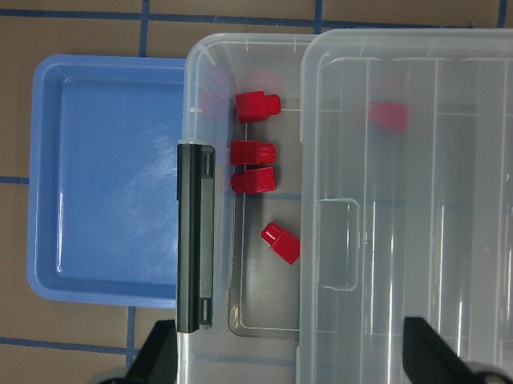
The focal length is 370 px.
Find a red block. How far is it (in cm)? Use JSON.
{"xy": [284, 243], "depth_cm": 47.6}
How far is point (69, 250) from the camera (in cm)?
52.7
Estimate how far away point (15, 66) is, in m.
0.52
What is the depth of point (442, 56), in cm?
31.2
